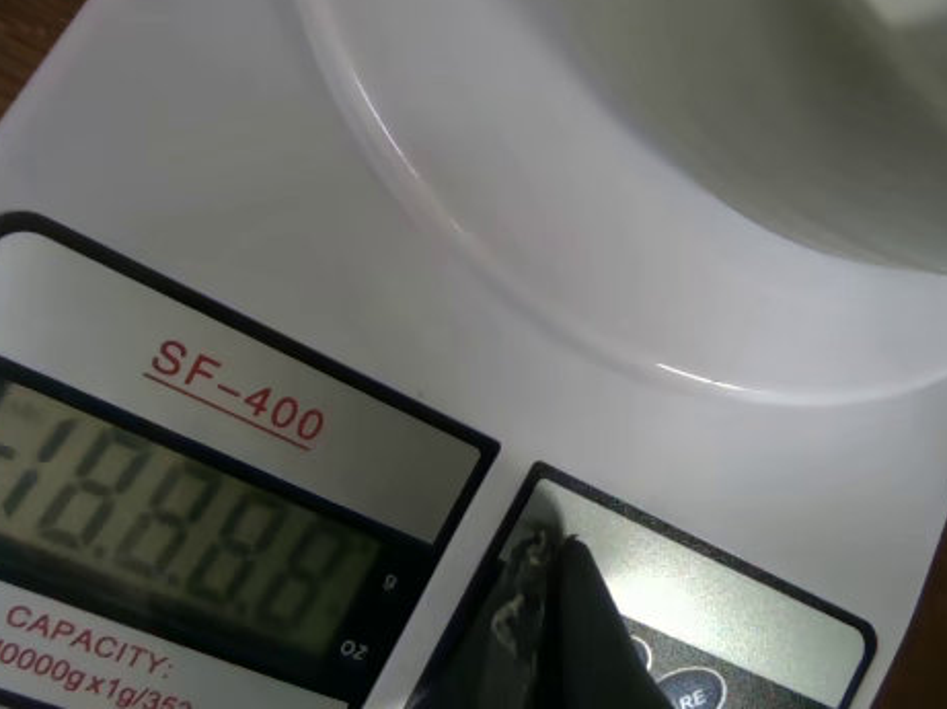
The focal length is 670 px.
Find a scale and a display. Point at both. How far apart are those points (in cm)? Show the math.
Scale: pixel (323, 278), depth ≈ 9.0 cm
Display: pixel (95, 500), depth ≈ 8.4 cm
Difference across the image ≈ 3.9 cm
Depth difference = 9.0 − 8.4 = 0.6 cm
Total distance = √(difference across the image² + depth difference²) = √(3.9² + 0.6²) = 3.9 cm
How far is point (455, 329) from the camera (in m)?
0.094
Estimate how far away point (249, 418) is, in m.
0.088
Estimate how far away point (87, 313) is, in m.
0.083
